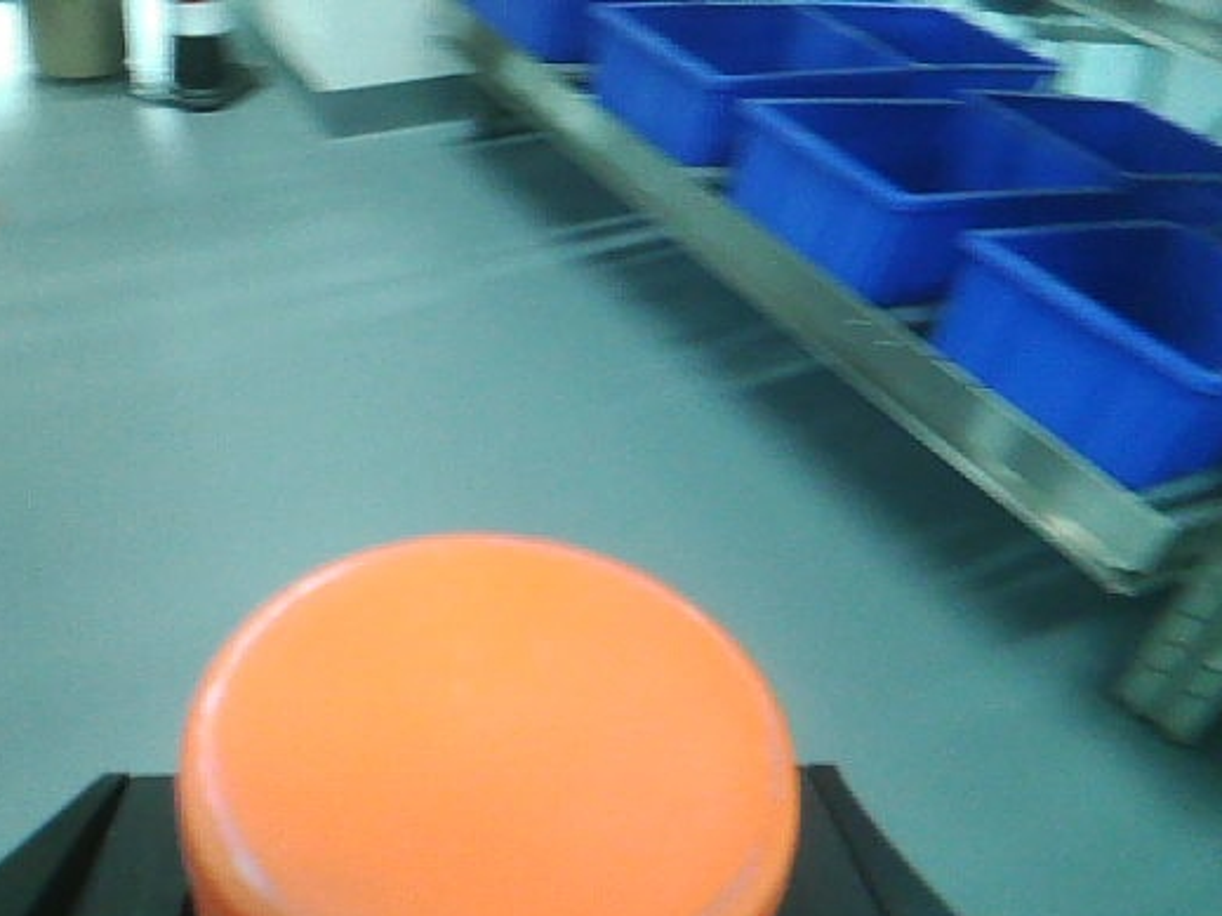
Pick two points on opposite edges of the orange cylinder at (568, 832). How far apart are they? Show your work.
True size ≈ 4.8 cm
Endpoints: (180, 832), (797, 832)
Size in the image = 797 − 180 = 617 px
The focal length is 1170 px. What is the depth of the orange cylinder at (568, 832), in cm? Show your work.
Depth = focal length × true size / size in the image = 1170 × 4.8 / 617 = 9.1 cm
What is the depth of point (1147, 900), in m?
1.320
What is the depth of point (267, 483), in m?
1.833
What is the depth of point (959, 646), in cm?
160.7
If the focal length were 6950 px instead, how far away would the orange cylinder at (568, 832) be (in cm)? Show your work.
Depth = focal length × true size / size in the image = 6950 × 4.8 / 617 = 54.1 cm
